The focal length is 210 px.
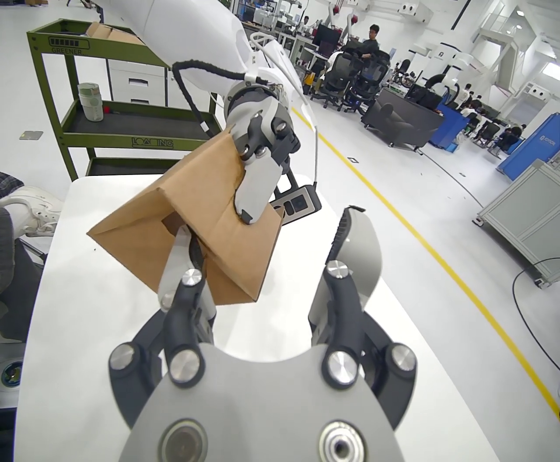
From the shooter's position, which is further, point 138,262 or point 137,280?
point 137,280

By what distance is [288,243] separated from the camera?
1.483 feet

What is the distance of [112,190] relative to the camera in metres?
0.424

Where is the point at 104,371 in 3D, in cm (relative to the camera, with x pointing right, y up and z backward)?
(-19.9, -17.9, -24.4)

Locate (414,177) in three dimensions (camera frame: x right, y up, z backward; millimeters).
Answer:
(1963, 638, -2690)

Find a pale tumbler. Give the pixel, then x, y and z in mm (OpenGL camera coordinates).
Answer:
(89, 102), at (-653, 450, -729)

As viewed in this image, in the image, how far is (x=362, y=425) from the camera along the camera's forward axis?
0.045m

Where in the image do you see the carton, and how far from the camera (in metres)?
[197, 218], 0.107 metres

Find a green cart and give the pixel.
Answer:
(47, 47)

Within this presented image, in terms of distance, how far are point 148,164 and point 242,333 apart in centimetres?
103.5

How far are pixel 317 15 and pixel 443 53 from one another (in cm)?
309.2

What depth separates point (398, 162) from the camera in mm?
2901

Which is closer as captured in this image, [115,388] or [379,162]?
[115,388]

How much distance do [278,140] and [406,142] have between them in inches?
159.59

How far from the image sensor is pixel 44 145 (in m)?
1.223

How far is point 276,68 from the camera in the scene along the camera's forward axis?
0.245 m

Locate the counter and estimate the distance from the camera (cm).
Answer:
[86,306], 28.4 cm

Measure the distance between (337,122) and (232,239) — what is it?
3.865 metres

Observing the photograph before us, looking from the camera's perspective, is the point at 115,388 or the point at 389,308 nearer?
the point at 115,388

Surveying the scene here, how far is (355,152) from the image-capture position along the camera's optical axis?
268.2cm

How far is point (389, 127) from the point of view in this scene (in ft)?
10.411
